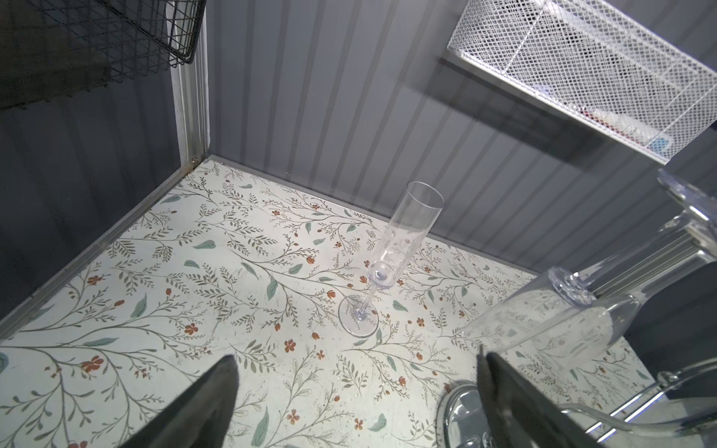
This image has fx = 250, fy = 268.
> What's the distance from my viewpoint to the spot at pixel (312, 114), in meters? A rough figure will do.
Around 0.53 meters
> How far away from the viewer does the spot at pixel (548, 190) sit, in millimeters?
Around 590 millimeters
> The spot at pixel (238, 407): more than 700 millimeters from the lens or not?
Nope
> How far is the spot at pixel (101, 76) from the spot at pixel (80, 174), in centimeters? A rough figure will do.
Around 27 centimeters
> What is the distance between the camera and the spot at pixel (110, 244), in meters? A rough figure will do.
Around 0.36 meters
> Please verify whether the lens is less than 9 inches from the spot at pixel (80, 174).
Nope
